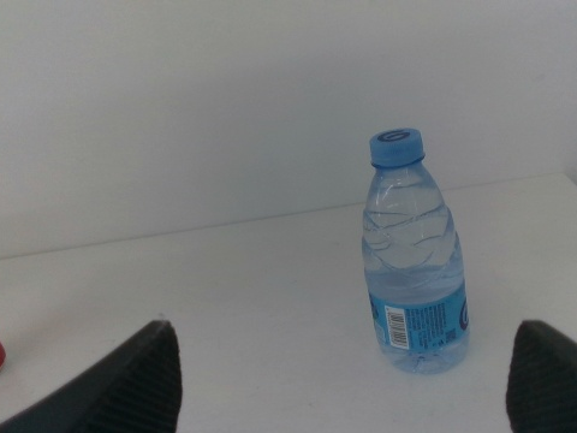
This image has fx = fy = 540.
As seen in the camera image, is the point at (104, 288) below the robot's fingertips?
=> no
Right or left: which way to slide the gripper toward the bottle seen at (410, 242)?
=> right
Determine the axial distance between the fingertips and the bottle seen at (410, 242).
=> roughly 204 millimetres
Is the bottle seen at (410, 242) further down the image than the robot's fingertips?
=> no
